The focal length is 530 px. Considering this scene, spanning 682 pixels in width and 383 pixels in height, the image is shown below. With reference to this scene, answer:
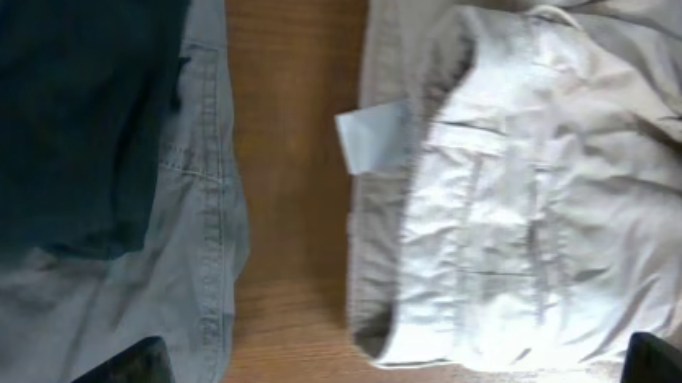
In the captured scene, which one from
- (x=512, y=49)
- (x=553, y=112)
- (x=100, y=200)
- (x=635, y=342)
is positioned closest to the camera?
(x=635, y=342)

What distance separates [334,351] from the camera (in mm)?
334

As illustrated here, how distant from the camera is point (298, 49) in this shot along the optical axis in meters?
0.314

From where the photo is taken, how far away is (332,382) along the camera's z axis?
13.23 inches

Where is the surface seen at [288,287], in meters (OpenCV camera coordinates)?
(-0.030, 0.057, 0.325)

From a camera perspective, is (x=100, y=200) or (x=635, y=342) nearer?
(x=635, y=342)

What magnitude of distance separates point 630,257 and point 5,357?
33.6cm

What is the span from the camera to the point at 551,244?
1.012 ft

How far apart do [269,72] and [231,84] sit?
2.2 cm

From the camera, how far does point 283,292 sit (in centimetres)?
32.5

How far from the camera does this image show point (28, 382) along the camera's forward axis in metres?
0.248

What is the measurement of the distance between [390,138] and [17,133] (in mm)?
171

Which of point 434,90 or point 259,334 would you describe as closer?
point 434,90

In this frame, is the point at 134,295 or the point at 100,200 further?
the point at 134,295

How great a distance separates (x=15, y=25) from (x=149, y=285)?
0.396 feet

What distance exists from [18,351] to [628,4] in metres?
0.385

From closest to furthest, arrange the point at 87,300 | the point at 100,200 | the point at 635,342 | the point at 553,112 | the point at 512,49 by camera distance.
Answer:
the point at 635,342 → the point at 100,200 → the point at 87,300 → the point at 512,49 → the point at 553,112

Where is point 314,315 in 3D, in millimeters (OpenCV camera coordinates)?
(-15, 75, 330)

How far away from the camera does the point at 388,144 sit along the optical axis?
11.71 inches

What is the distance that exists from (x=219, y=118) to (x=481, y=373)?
23.6 centimetres

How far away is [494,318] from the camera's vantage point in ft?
0.955

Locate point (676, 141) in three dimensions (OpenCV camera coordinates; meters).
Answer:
(0.223, -0.033, 0.328)

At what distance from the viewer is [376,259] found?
305 millimetres
